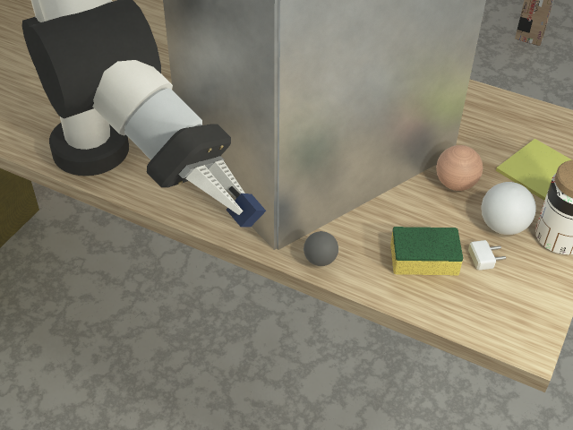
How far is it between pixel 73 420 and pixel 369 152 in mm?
1164

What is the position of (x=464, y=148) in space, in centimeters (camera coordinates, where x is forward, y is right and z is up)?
(119.7, 25.6, 9.6)

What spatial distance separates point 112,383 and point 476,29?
1308 mm

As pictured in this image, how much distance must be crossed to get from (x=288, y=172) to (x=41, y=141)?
0.460m

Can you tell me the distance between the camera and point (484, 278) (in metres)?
1.113

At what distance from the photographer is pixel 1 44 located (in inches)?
58.21

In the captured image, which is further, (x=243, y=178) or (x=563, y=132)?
(x=563, y=132)

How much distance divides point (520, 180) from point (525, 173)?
0.019 metres

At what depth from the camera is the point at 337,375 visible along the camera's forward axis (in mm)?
2045

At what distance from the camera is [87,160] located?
3.998ft

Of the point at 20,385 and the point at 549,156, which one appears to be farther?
the point at 20,385

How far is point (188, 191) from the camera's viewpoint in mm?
1223

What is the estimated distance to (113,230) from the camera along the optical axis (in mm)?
2377

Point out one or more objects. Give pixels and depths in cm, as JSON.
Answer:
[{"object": "ball", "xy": [459, 167], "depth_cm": 118.3}, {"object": "tile", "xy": [533, 167], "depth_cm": 126.0}]

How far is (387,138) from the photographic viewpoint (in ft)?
3.754

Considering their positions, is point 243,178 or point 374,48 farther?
point 243,178

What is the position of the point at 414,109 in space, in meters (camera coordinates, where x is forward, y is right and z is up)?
(1.143, 0.175, 0.145)

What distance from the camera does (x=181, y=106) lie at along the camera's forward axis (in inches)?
30.06
